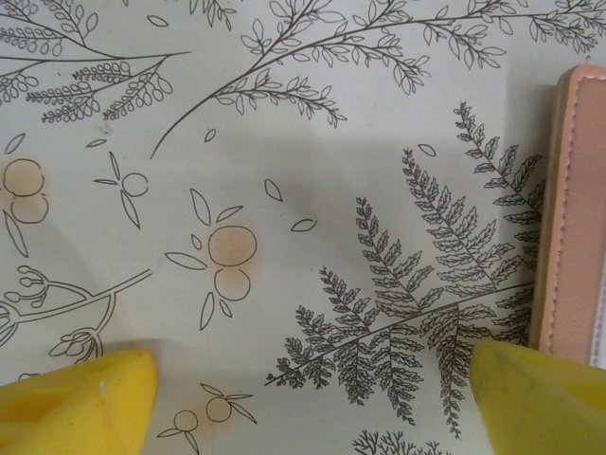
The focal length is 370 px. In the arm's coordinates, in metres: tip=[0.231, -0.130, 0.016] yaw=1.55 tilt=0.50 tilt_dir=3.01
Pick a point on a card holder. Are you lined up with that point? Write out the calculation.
Card holder: pixel (569, 308)
Where the gripper would land: (312, 358)
Error right in the picture ≈ 0.068 m
Error up in the picture ≈ 0.012 m
Picture right, in the arm's axes = (cos(yaw), sin(yaw)) = (cos(1.55), sin(1.55)) = (0.021, 1.000)
Picture up, in the arm's axes = (-sin(yaw), cos(yaw)) = (-1.000, 0.021)
Move = error right × picture right + error up × picture up = 0.068 × (0.021, 1.000) + 0.012 × (-1.000, 0.021) = (-0.011, 0.068) m
Target = tip + move = (0.231, -0.130) + (-0.011, 0.068) = (0.220, -0.062) m
Distance to move = √((-0.011)² + 0.068²) = 0.069 m
Lined up (within 0.02 m)? 0.069 ≥ 0.02, so no
